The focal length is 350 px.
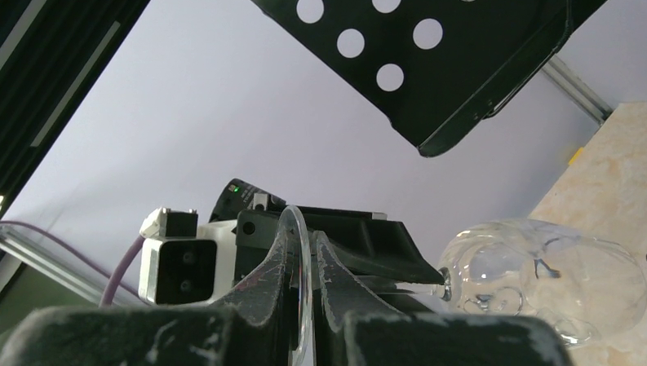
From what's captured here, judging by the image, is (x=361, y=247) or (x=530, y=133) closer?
(x=361, y=247)

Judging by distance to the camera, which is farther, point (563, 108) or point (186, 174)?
point (563, 108)

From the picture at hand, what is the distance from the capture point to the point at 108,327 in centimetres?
3.2

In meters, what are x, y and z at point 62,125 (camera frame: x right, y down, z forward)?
(-2.021, -0.448, 2.657)

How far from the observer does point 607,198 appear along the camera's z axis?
0.661 meters

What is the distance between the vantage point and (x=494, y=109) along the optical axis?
258 millimetres

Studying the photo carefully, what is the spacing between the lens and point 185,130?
2.458ft

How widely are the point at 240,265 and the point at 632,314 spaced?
0.577 meters

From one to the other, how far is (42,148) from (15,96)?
66.3 cm

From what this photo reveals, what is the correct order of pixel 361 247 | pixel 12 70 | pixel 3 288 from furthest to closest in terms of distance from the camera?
pixel 3 288, pixel 12 70, pixel 361 247

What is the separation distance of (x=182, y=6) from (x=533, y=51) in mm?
684

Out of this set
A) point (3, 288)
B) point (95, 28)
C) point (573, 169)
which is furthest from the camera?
point (3, 288)

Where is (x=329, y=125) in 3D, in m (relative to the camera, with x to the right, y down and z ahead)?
(0.012, -0.125, 0.781)

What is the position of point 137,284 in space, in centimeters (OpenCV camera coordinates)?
(-42.7, 23.2, 79.0)

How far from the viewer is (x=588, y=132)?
33.39 inches

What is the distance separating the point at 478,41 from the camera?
27.1 centimetres

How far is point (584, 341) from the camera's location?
0.524 m

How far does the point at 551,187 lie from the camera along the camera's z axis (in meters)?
0.860

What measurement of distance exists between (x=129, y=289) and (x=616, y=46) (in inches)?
43.88

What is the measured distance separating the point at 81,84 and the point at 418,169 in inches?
109.22

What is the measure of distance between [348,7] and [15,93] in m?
2.620

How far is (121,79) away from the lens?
0.720 m
